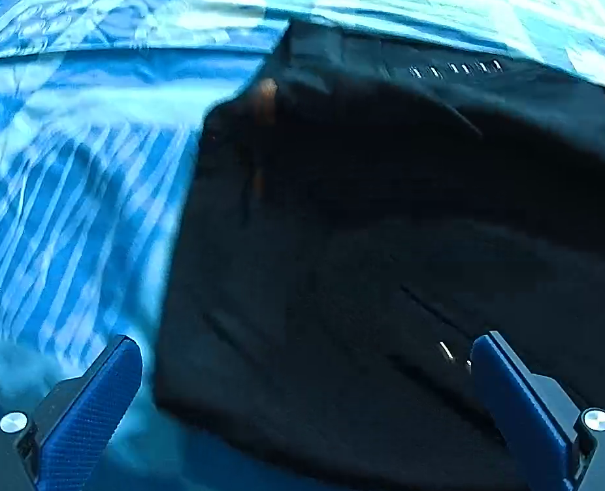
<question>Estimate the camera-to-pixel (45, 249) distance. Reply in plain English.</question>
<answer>19.7 centimeters or so.</answer>
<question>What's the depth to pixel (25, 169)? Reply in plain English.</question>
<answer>Maybe 22.7 centimeters.</answer>
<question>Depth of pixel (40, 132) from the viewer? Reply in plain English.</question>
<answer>Approximately 24.7 centimeters.</answer>
